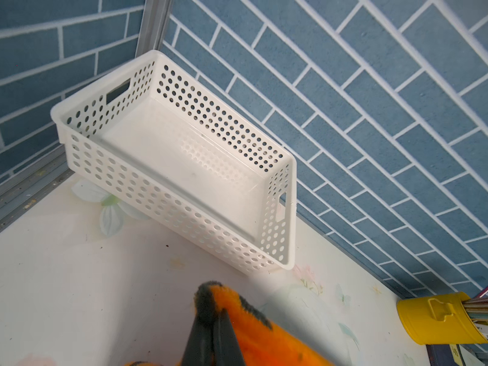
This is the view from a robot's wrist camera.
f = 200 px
Moving the white perforated basket at <150, 135> over to the yellow bucket at <435, 319> requires a horizontal shift in the frame to the right.
The way the yellow bucket at <435, 319> must go, vertically in the frame, to land at the white perforated basket at <150, 135> is up.
